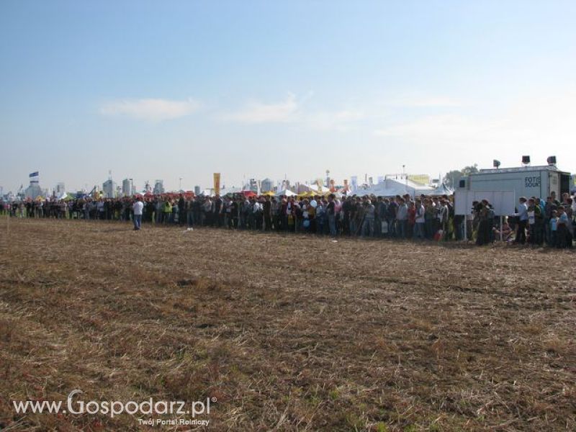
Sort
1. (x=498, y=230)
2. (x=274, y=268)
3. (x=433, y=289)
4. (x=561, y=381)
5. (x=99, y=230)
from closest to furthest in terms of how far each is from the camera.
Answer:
(x=561, y=381), (x=433, y=289), (x=274, y=268), (x=498, y=230), (x=99, y=230)

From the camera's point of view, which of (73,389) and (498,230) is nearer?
(73,389)

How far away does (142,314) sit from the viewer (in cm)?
761

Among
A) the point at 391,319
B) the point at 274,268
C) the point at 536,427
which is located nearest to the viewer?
the point at 536,427

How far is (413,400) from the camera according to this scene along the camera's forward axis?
181 inches

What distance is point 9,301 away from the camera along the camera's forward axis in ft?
27.6

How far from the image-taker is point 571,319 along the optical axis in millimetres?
7281

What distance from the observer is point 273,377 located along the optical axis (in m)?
5.13

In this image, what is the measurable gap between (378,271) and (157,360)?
6979 millimetres

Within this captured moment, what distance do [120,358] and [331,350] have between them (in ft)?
7.96

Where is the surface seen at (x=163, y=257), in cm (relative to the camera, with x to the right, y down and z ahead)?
(-349, 116, 1394)

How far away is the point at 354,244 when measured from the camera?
1809cm

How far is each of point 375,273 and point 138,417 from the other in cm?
773

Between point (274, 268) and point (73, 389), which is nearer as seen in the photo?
point (73, 389)

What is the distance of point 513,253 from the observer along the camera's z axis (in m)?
15.1

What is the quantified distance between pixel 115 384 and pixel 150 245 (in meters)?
12.6

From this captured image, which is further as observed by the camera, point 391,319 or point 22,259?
point 22,259

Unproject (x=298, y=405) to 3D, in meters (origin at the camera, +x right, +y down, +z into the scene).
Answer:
(0.10, 1.73, 4.53)

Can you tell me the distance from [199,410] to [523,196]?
2210cm

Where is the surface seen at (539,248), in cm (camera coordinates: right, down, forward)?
(836, 106, 1648)

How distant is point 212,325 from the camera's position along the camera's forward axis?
7.02 meters

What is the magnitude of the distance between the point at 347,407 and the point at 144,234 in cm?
1942

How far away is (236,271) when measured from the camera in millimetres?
11562
